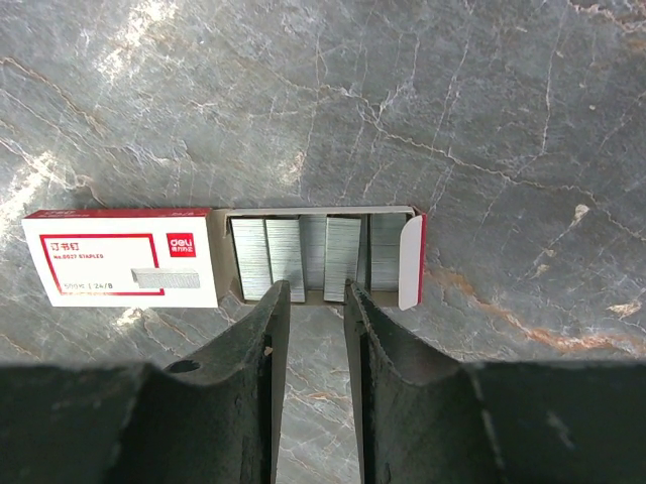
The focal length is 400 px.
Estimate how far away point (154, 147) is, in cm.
14.4
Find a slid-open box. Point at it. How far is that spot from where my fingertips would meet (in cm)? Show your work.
Where the fingertips would meet: at (315, 291), depth: about 14.9 cm
Slid-open box: at (148, 257), depth: about 14.8 cm
Ahead = object depth - fingertip depth = 14.8 - 14.9 = -0.1 cm
Right of the fingertips: about -6.3 cm
Down from the fingertips: about -1.3 cm
Total distance = sqrt(ahead^2 + right^2 + down^2) = sqrt((-0.1)^2 + (-6.3)^2 + (-1.3)^2) = 6.4 cm
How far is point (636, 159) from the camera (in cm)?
12.7
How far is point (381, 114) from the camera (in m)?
0.13
